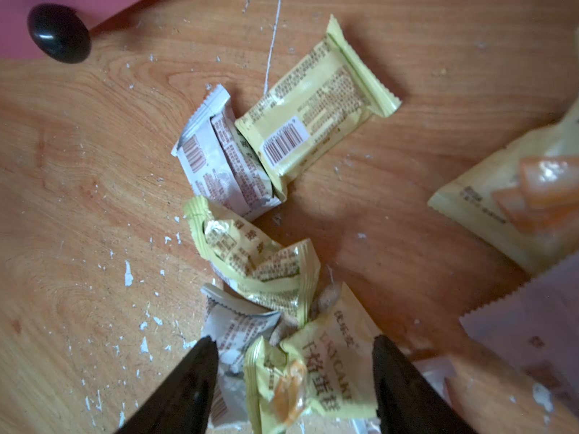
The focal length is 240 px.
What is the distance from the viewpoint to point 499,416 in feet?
0.349

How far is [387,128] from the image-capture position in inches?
5.19

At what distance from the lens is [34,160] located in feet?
0.914

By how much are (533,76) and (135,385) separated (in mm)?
318

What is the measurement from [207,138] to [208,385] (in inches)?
4.88

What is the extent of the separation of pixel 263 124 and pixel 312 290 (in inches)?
3.48

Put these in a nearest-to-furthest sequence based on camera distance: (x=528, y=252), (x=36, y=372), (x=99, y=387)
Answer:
1. (x=528, y=252)
2. (x=99, y=387)
3. (x=36, y=372)

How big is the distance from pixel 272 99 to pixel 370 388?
0.142 metres

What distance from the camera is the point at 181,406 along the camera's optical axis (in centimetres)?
6.9

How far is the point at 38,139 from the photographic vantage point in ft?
0.907

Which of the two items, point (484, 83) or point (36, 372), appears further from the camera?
point (36, 372)

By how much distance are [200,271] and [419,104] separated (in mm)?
172

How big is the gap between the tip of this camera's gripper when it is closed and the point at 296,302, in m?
0.027

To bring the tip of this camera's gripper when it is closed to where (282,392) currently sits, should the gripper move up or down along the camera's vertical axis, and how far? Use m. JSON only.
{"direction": "down", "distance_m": 0.024}

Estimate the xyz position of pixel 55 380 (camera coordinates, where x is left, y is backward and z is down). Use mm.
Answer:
(231, -246, 151)

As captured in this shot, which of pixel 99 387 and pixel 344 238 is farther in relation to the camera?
pixel 99 387

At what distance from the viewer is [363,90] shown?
0.121 metres

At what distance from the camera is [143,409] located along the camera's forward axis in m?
0.063

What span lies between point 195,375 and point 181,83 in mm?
191

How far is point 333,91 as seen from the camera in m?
0.124

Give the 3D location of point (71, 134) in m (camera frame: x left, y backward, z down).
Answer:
(0.225, -0.252, -0.079)

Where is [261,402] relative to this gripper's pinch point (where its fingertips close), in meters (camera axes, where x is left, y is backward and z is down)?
(0.015, -0.017, 0.031)

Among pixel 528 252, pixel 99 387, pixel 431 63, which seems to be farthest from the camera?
pixel 99 387

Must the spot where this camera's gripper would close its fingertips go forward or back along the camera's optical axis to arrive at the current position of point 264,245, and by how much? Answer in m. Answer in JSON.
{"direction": "forward", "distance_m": 0.033}

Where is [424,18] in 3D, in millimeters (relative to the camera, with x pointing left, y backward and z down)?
(-72, -126, -98)

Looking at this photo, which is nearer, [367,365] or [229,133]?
[367,365]

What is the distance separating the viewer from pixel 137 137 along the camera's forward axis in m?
0.211
